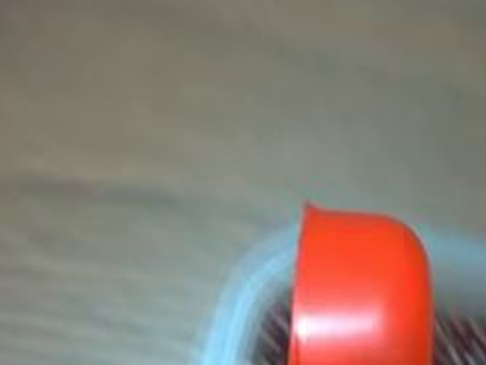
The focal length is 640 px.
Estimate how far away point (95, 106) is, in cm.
31.1
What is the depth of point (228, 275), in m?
0.29
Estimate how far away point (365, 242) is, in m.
0.14
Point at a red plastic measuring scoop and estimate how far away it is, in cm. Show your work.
Pixel: (359, 350)
Edge pixels: (291, 348), (431, 362)
Span in pixels = √((431 − 291)² + (362 − 348)²) = 141 px
Physical span ≈ 3.0 cm
Distance = focal length × physical span ÷ span in pixels = 640 × 3.0 ÷ 141 = 13.6 cm
